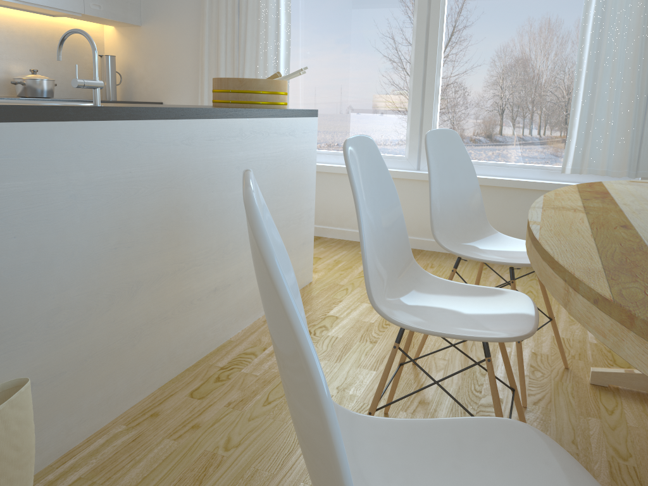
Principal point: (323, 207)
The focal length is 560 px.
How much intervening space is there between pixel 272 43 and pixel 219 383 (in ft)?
9.05

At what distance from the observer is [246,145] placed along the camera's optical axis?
2310 millimetres

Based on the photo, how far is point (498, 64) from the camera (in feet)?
12.0

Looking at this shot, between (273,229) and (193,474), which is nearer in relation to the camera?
(273,229)

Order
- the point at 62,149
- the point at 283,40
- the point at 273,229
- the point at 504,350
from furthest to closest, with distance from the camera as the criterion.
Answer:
1. the point at 283,40
2. the point at 504,350
3. the point at 62,149
4. the point at 273,229

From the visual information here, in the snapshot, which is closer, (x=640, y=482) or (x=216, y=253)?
(x=640, y=482)

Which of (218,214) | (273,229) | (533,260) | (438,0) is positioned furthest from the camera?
(438,0)

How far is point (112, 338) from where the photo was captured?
168cm

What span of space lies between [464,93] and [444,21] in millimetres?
495

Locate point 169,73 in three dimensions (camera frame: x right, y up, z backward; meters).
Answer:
(-1.24, 1.08, -4.50)

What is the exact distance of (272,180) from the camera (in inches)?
101

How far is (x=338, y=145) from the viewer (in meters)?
4.16

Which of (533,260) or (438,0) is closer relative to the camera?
(533,260)

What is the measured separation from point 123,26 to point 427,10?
2496mm

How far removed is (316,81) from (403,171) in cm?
95

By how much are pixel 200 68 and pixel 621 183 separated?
3186 millimetres

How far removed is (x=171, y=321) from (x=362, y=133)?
2.45 metres

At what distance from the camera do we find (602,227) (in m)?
1.26

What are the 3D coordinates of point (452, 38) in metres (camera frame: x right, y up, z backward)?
(0.85, 1.13, -3.74)

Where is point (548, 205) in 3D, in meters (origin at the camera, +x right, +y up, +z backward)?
(0.61, 0.00, -1.52)

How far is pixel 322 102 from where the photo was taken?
13.6 ft

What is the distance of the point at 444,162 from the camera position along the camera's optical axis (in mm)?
2208

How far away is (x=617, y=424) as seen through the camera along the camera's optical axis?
1.80m
